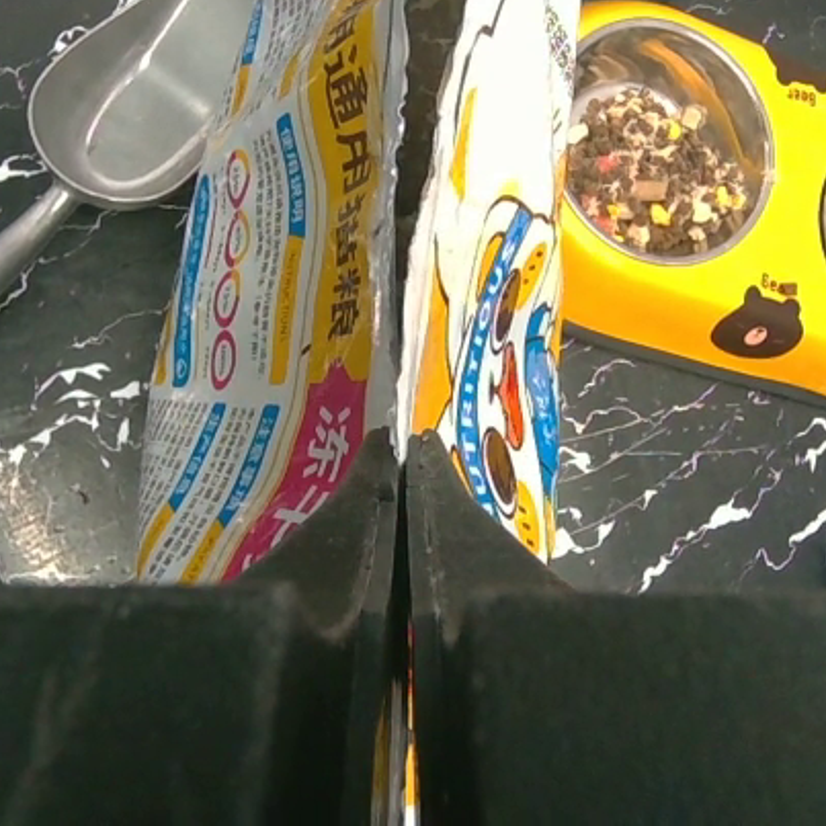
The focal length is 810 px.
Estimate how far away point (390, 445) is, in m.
0.133
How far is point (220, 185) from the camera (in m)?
0.255
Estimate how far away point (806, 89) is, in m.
0.467
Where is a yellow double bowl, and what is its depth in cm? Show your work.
Pixel: (765, 308)
Opposite edges: (732, 375), (814, 75)
Span in pixels = √((814 - 732)² + (375 - 75)²) = 311 px
True span ≈ 18.3 cm
Depth = focal length × true span / span in pixels = 810 × 18.3 / 311 = 47.7 cm
